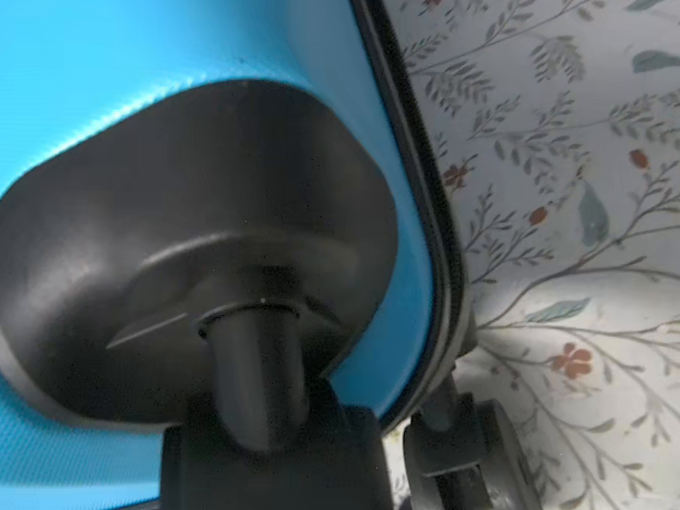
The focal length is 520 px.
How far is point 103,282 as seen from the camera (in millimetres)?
77

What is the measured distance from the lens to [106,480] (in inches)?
4.58

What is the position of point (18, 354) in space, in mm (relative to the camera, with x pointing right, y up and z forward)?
(-55, -16, 83)

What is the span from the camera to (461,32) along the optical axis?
0.315 metres

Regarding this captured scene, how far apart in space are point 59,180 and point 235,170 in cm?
3.1

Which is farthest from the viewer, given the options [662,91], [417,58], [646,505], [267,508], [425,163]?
[417,58]

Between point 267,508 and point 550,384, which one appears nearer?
point 267,508

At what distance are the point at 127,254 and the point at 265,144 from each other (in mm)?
26

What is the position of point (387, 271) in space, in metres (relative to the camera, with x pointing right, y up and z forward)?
(0.007, -0.002, 0.089)

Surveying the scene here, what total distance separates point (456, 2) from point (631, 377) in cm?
21.7

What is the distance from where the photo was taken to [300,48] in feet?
0.294

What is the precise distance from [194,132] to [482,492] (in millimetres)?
188

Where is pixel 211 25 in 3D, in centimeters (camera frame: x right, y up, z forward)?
(-2.2, 3.7, 8.6)

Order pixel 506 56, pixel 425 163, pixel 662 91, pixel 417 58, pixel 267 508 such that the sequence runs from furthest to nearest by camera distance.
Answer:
pixel 417 58 > pixel 506 56 > pixel 662 91 > pixel 425 163 > pixel 267 508

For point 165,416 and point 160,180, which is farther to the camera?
point 165,416

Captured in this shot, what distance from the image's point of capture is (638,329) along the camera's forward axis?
0.249 meters

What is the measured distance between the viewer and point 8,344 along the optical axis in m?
0.082

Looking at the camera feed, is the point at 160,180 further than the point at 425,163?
No

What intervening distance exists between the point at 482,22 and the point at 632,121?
0.323ft

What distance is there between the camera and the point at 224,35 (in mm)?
86

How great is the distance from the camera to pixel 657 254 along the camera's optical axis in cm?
25.3

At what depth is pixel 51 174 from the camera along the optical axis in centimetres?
8.2
